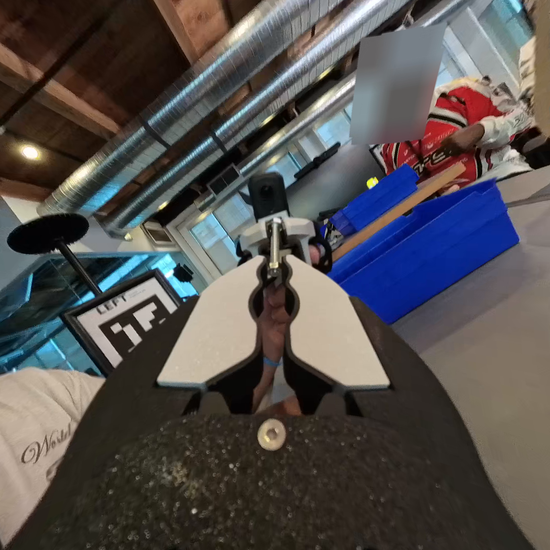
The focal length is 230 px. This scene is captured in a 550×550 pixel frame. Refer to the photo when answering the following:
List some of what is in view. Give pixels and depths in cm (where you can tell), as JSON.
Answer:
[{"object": "red jersey", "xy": [464, 119], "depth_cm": 106.0}, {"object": "silver hex nut", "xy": [272, 264]}, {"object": "blue divided bin", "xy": [431, 253], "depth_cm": 33.9}]

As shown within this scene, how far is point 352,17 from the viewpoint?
2.824 metres

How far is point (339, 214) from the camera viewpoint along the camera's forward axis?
87.9 centimetres

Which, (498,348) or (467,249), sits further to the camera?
(467,249)

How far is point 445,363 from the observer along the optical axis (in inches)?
9.31

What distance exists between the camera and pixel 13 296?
113.85 inches

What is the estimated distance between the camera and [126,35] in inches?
83.78

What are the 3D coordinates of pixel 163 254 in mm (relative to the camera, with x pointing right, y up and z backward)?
(-2312, 420, -4795)

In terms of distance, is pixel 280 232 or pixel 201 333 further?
pixel 280 232

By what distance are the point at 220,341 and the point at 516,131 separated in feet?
5.163

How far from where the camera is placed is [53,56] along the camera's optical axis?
1.953 metres

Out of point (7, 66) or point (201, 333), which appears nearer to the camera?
point (201, 333)

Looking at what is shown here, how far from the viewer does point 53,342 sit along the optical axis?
13.198 ft

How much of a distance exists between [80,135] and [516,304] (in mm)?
3834

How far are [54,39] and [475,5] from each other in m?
6.400

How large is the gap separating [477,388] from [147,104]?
150.93 inches

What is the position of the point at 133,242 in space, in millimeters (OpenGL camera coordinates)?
(-2386, 552, -3886)

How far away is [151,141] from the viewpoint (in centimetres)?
258.3
